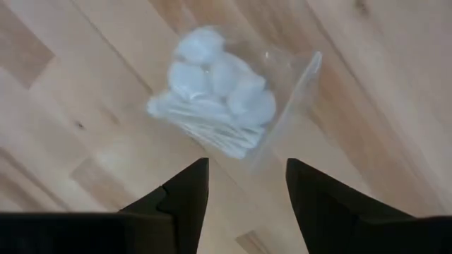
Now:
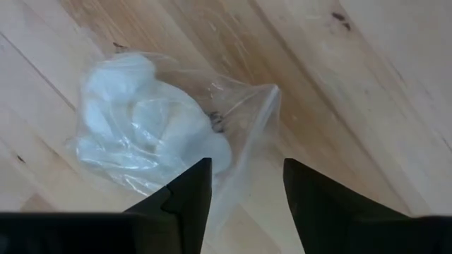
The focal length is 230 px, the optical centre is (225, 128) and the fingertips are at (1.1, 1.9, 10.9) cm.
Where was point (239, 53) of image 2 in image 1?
[284, 30]
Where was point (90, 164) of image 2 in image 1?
[162, 118]
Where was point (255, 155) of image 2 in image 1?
[294, 111]
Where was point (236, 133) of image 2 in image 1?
[281, 92]
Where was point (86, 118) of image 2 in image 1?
[171, 77]
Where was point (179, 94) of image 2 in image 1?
[240, 62]
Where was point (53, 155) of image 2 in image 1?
[112, 122]
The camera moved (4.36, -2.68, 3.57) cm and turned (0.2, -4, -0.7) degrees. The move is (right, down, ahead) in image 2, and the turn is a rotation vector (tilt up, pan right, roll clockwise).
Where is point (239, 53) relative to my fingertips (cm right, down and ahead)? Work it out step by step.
Same point in image 1: (284, 30)
Lens distortion: small
With the camera's turn undone = (284, 30) rotated by (-0.2, 4, 0.7) degrees = (303, 30)
Disparity in x = 303 − 239 = 64 px
Pixels from centre = 303 − 225 = 78 px
Depth = (focal length × move right − pixels from centre × move ahead) / disparity = (230 × 4.36 − 78 × 3.57) / 64 = (1002.8 − 278.46) / 64 = 724.34 / 64 = 11.3 cm
Right of the camera = (x − centre x) × depth / focal length = (239 − 225) × 11.3 / 230 = 0.7 cm
Down from the camera = (y − centre y) × depth / focal length = (53 − 128) × 11.3 / 230 = -3.7 cm
Offset = (right, down, depth) − fingertips = (0.7, -3.7, 11.3) − (1.1, 1.9, 10.9) = (-0.4, -5.6, 0.4) cm
Would the fingertips close on that exact spot? no
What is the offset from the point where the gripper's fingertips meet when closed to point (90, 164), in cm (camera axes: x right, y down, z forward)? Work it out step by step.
Same point in image 1: (162, 118)
Lens distortion: small
With the camera's turn undone = (162, 118) rotated by (-0.2, 4, 0.7) degrees = (179, 118)
Disparity in x = 179 − 90 = 89 px
Pixels from centre = 179 − 225 = -46 px
Depth = (focal length × move right − pixels from centre × move ahead) / disparity = (230 × 4.36 − (-46) × 3.57) / 89 = (1002.8 − (-164.22)) / 89 = 1167.02 / 89 = 13.1 cm
Right of the camera ≈ -7.9 cm
Down from the camera ≈ 2.1 cm
Offset = (right, down, depth) − fingertips = (-7.9, 2.1, 13.1) − (1.1, 1.9, 10.9) = (-9.0, 0.2, 2.2) cm
Would the fingertips close on that exact spot? no
